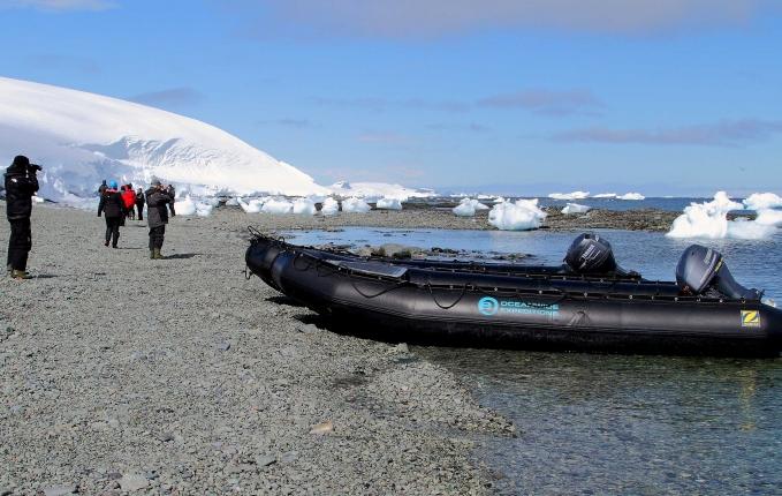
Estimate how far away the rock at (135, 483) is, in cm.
416.8
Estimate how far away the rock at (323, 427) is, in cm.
541.0
